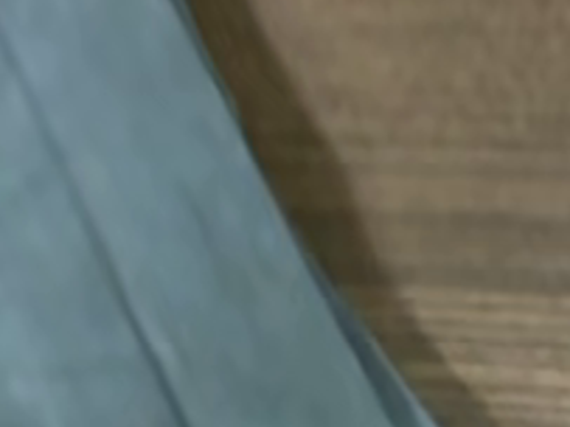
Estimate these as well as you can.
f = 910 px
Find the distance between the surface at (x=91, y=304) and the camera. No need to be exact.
16 cm.
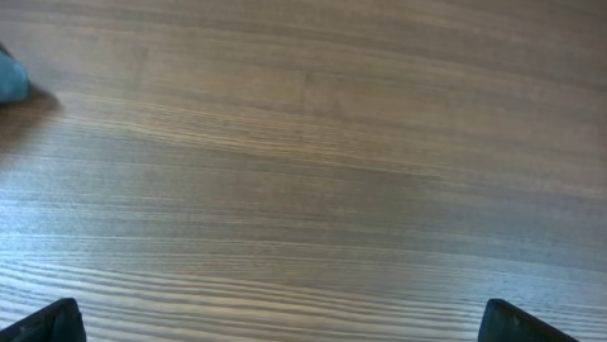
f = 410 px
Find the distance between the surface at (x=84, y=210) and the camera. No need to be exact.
33 cm.
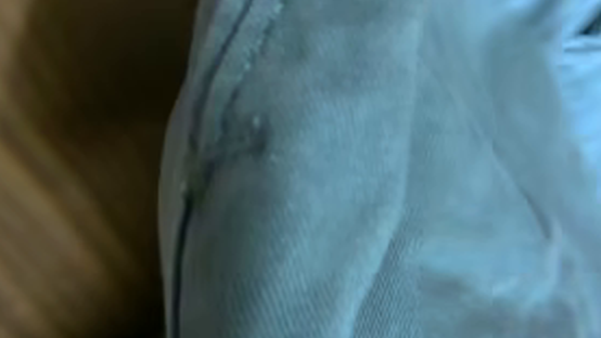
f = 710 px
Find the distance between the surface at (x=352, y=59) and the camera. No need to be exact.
11 cm.
